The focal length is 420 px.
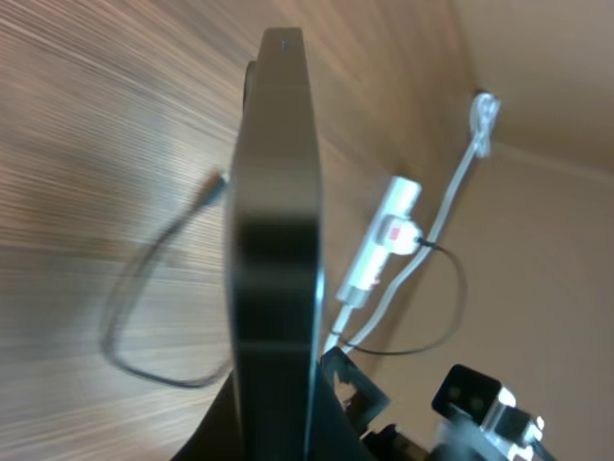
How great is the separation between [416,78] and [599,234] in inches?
22.21

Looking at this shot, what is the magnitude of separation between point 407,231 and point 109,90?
17.28 inches

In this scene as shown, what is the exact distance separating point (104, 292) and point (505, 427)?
284mm

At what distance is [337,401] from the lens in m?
0.07

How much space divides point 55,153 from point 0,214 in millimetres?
42

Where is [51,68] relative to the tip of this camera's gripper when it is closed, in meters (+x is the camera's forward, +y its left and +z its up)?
(0.102, 0.120, 0.115)

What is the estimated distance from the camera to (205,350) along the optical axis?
1.305 ft

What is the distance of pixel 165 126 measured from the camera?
0.26 m

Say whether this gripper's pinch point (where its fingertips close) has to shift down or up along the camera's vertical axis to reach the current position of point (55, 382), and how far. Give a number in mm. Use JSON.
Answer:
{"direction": "down", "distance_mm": 70}

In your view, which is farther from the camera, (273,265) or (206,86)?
(206,86)

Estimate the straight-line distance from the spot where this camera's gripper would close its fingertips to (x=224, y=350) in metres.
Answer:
0.35

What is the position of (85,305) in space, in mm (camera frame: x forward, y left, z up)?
(266, 148, -50)

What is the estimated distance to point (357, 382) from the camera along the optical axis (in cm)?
29.1

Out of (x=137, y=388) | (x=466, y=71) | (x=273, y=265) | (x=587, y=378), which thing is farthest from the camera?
(x=587, y=378)

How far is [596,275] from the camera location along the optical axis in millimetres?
831

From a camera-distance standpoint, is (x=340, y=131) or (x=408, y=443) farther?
(x=340, y=131)

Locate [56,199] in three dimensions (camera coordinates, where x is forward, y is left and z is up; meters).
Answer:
(0.224, 0.141, 0.018)

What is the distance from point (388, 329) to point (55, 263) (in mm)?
786

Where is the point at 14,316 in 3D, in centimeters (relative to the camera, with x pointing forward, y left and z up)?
(23.0, 17.1, -5.1)

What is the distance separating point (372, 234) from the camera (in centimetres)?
60.7

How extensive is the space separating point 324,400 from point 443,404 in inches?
10.63

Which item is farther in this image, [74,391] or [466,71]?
[466,71]

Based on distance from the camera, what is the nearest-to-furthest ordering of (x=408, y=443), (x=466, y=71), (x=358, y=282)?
(x=408, y=443)
(x=358, y=282)
(x=466, y=71)

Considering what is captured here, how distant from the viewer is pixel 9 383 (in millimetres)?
243

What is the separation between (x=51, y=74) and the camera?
0.20 metres

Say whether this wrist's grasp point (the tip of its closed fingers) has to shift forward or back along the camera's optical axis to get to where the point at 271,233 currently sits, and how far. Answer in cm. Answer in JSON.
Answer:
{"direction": "back", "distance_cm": 4.8}

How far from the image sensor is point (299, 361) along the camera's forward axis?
5.3 centimetres
